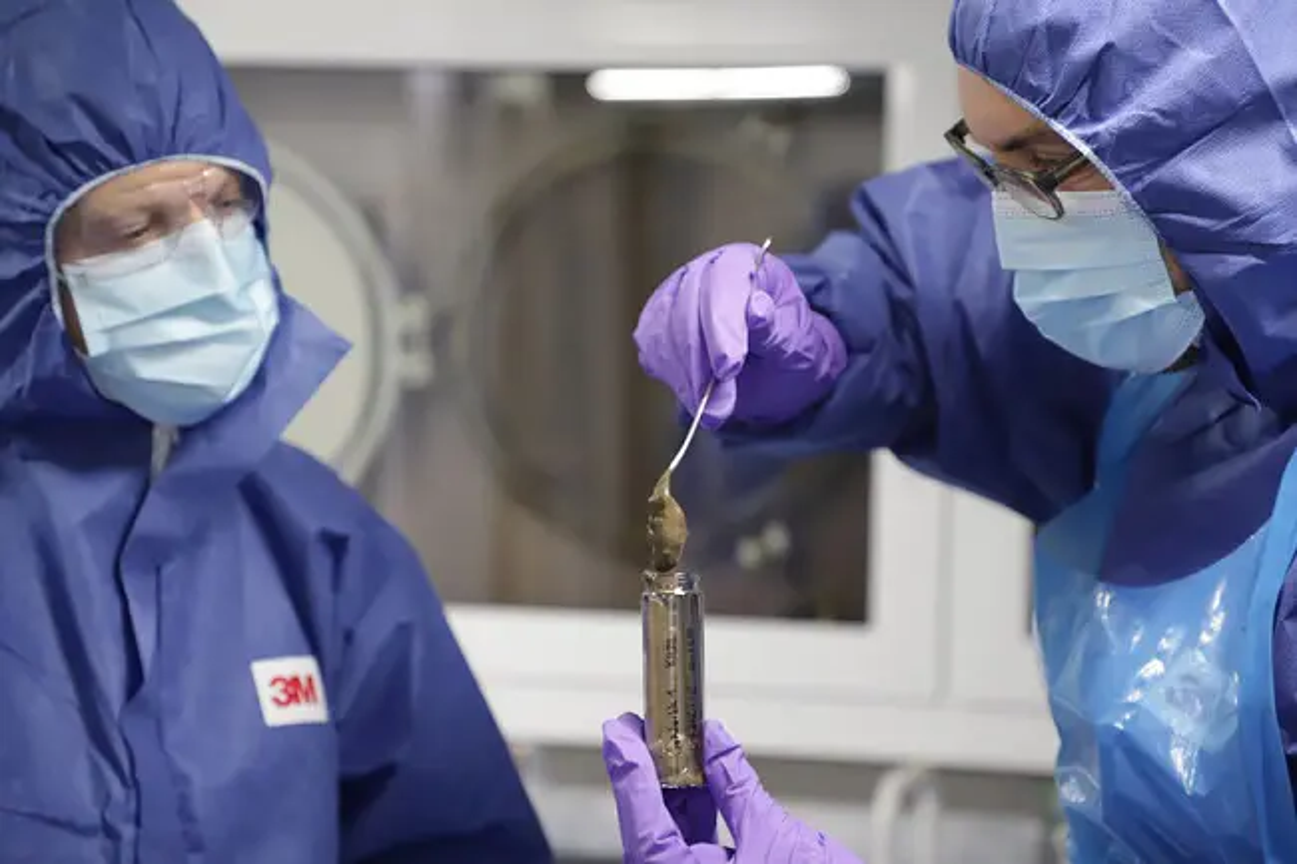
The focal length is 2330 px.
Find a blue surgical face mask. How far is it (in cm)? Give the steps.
Pixel: (176, 322)
Edges: (86, 370), (270, 270)
Apparent span = √((270 - 86)² + (370 - 270)²) = 209 px
Real span ≈ 13.0 cm
Depth = focal length × real span / apparent span = 2330 × 13.0 / 209 = 144.9 cm
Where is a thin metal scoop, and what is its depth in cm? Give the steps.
Pixel: (661, 489)
Edges: (653, 565), (769, 238)
Apparent span = √((769 - 653)² + (565 - 238)²) = 347 px
Real span ≈ 19.2 cm
Depth = focal length × real span / apparent span = 2330 × 19.2 / 347 = 128.9 cm
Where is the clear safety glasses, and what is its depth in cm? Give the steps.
Pixel: (156, 220)
Edges: (60, 248), (258, 190)
Apparent span = √((258 - 60)² + (248 - 190)²) = 206 px
Real span ≈ 12.8 cm
Depth = focal length × real span / apparent span = 2330 × 12.8 / 206 = 144.8 cm
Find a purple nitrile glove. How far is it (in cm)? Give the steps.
Pixel: (739, 340)
Edges: (649, 302), (835, 380)
Apparent span = √((835 - 649)² + (380 - 302)²) = 202 px
Real span ≈ 12.2 cm
Depth = focal length × real span / apparent span = 2330 × 12.2 / 202 = 140.7 cm
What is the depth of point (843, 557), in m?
2.052
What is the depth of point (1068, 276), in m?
1.353
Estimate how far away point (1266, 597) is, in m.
1.281
